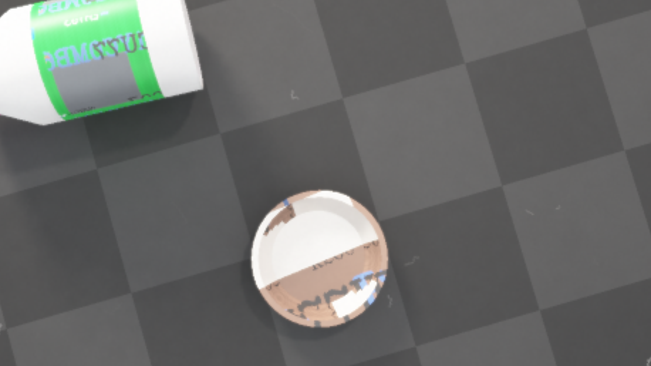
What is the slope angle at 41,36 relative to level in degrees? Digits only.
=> 11
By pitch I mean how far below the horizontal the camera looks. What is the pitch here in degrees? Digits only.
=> 85
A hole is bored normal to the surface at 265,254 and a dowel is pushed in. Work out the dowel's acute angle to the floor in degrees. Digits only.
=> 39
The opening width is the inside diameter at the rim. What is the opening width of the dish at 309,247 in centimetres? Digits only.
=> 4.9
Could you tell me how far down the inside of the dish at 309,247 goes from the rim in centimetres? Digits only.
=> 0.8
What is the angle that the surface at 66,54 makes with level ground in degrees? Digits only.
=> 11
